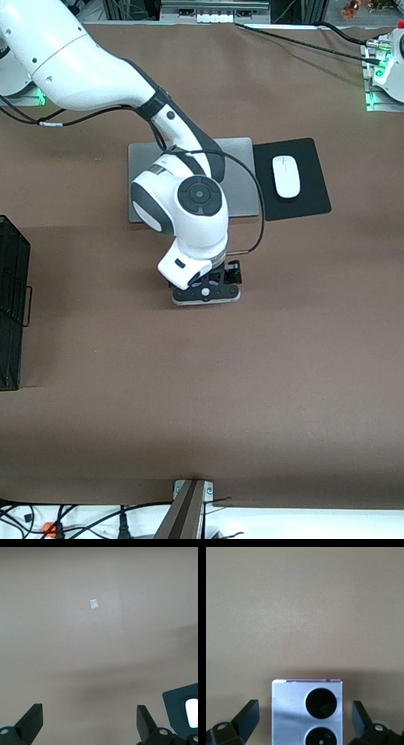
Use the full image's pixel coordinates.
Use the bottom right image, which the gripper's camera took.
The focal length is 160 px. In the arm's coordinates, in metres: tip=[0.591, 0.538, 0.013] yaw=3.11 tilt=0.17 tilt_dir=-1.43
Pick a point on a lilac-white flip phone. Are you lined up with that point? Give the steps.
Lilac-white flip phone: pixel (288, 712)
Going straight down, the gripper lands at: (307, 704)
Error right in the picture ≈ -0.017 m
Error up in the picture ≈ -0.004 m
Picture right, in the arm's axes = (cos(yaw), sin(yaw)) = (cos(3.11), sin(3.11)) = (-1.000, 0.032)
Picture up, in the arm's axes = (-sin(yaw), cos(yaw)) = (-0.032, -1.000)
Move = error right × picture right + error up × picture up = -0.017 × (-1.000, 0.032) + (-0.004) × (-0.032, -1.000) = (0.017, 0.003) m
New position = tip + move = (0.591, 0.538) + (0.017, 0.003) = (0.608, 0.541) m
Length of the move = √(0.017² + 0.003²) = 0.017 m
Lined up (within 0.02 m)? 0.017 < 0.02, so yes
